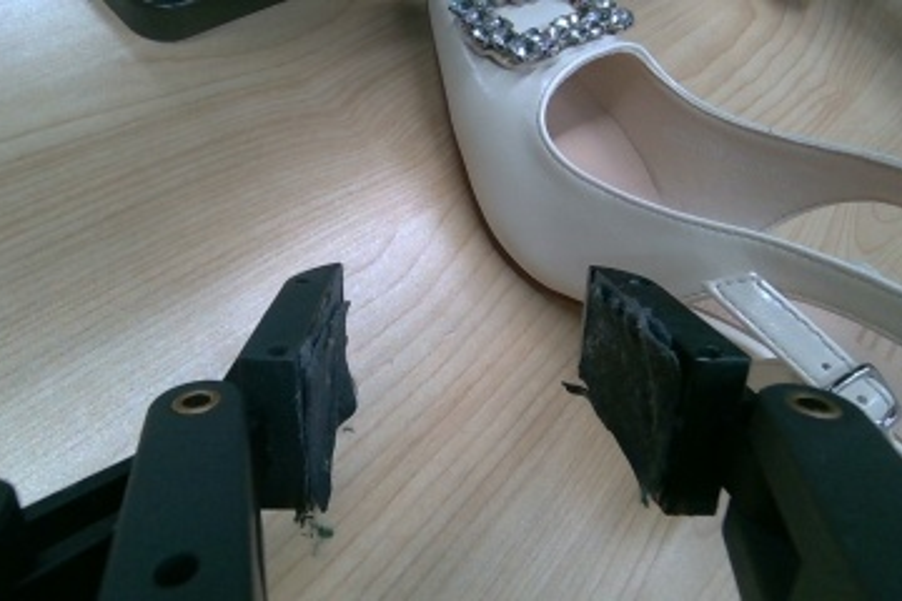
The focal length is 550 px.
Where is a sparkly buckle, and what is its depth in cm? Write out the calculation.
Location: (482, 28)
Opposite edges: (464, 33), (615, 33)
Size in the image = 615 - 464 = 151 px
Physical size ~ 5.0 cm
Distance = focal length * physical size / size in the image = 550 * 5.0 / 151 = 18.2 cm
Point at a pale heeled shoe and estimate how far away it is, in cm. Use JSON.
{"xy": [615, 148], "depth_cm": 20.9}
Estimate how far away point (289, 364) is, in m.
0.07
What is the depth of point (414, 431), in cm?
14.9
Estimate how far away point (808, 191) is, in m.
0.16
